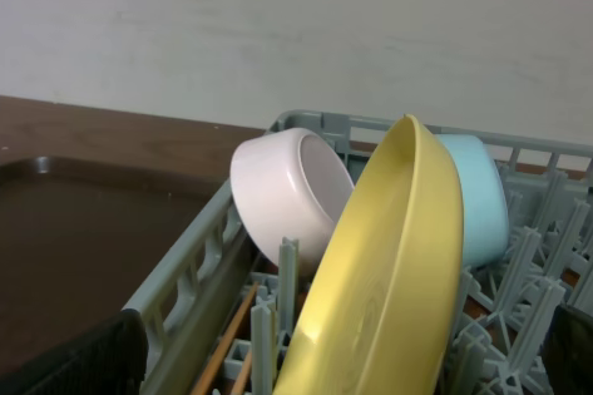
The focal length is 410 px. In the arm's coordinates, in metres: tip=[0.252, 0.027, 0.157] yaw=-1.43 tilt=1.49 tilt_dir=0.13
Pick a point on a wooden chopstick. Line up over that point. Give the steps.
Wooden chopstick: at (215, 365)
Spot straight below the gripper: below the image
Gap right in the image ≈ -0.072 m
Gap up in the image ≈ 0.106 m
Image right, in the arm's axes = (cos(yaw), sin(yaw)) = (cos(-1.43), sin(-1.43)) = (0.140, -0.990)
Image up, in the arm's axes = (-sin(yaw), cos(yaw)) = (0.990, 0.140)
Move = gap right × image right + gap up × image up = -0.072 × (0.140, -0.990) + 0.106 × (0.990, 0.140) = (0.095, 0.086) m
New position = tip + move = (0.252, 0.027) + (0.095, 0.086) = (0.347, 0.113) m
Length of the move = √(0.095² + 0.086²) = 0.128 m
Lined up already (within 0.02 m)? 0.128 ≥ 0.02, so no
